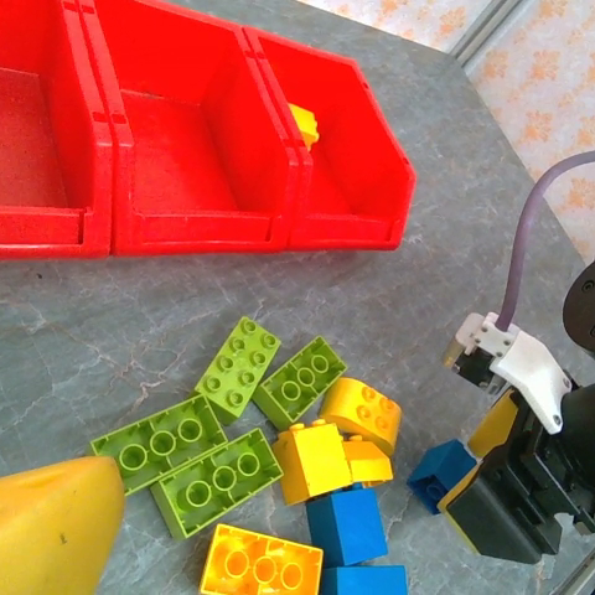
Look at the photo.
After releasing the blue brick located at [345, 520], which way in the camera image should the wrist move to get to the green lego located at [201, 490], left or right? Left
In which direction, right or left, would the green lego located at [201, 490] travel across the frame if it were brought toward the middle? Right
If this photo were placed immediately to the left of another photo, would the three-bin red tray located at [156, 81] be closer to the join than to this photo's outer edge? No
